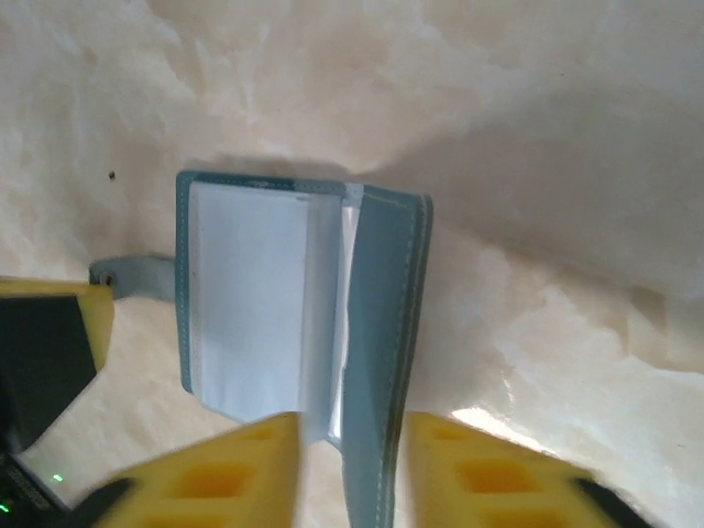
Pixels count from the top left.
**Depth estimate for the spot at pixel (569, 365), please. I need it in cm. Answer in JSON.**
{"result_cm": 13.4}

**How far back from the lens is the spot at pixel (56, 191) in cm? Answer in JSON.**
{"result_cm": 23.4}

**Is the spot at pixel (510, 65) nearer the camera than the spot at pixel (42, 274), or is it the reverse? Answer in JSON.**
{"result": "spot at pixel (510, 65)"}

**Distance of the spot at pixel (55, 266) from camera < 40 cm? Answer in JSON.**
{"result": true}

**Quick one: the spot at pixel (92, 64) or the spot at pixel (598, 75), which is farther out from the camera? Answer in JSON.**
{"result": "spot at pixel (92, 64)"}

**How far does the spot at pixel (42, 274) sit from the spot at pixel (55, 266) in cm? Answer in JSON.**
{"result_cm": 1.5}

